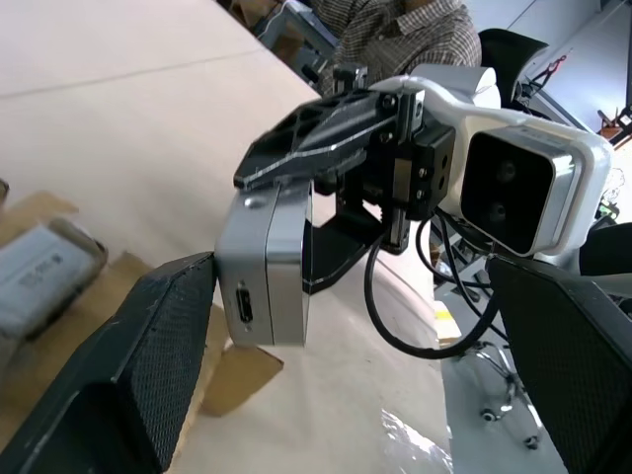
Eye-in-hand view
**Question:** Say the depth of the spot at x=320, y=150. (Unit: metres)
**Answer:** 0.115 metres or so.

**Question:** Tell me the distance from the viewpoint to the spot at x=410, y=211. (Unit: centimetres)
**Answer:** 16.5 centimetres.

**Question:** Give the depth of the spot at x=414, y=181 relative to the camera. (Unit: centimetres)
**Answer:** 15.6 centimetres, roughly.

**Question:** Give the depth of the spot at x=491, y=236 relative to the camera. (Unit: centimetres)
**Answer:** The depth is 15.2 centimetres.

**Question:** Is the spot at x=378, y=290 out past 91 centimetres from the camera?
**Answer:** Nope

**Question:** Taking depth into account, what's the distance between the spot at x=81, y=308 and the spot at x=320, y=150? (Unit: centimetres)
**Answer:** Somewhere around 10.4 centimetres.

